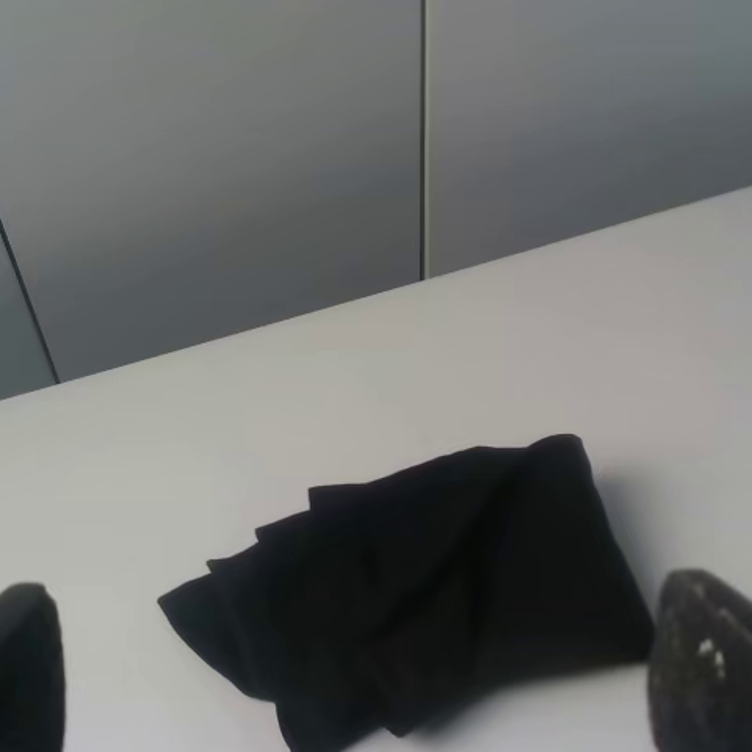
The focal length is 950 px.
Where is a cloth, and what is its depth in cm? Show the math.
Pixel: (447, 580)
Endpoints: (205, 659), (610, 533)
Span in pixels = √((610 - 205)² + (659 - 533)²) = 424 px
Actual span ≈ 25.8 cm
Depth = focal length × actual span / span in pixels = 950 × 25.8 / 424 = 57.8 cm
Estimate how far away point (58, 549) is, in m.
0.659
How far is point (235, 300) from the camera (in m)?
0.967
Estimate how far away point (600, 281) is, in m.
0.815
